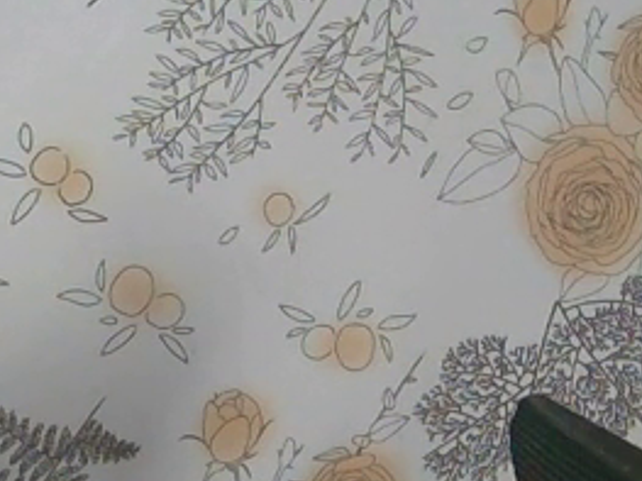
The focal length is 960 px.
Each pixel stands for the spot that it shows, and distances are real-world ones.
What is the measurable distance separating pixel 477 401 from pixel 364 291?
0.045m

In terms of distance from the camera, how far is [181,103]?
0.240 m

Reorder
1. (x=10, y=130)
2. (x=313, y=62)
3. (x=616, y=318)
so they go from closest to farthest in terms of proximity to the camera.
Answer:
1. (x=10, y=130)
2. (x=313, y=62)
3. (x=616, y=318)

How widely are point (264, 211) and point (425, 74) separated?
5.6cm

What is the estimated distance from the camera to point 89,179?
0.235 meters

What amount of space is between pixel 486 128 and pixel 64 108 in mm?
111

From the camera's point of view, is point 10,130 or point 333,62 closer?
point 10,130

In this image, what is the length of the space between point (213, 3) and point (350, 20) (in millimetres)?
36

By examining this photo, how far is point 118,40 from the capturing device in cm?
23.5

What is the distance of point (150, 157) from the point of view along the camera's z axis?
0.238 m

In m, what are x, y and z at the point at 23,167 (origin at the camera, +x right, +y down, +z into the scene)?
(-0.073, -0.018, 0.230)

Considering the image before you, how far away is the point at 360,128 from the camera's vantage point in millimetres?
253

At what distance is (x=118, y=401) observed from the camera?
23.8cm

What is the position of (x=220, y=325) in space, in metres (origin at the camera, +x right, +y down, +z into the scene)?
(-0.026, 0.022, 0.245)

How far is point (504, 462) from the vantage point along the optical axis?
0.880ft

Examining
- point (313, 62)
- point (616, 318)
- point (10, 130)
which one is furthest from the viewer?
point (616, 318)

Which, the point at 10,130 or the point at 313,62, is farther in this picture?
the point at 313,62

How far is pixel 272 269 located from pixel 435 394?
0.057m

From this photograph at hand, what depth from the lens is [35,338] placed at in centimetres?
23.2

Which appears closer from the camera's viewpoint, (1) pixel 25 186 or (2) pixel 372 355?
(1) pixel 25 186

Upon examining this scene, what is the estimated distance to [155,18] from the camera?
0.238 metres

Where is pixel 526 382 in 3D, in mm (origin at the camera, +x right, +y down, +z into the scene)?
(57, 39, 269)

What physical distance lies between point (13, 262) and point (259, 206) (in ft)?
0.208
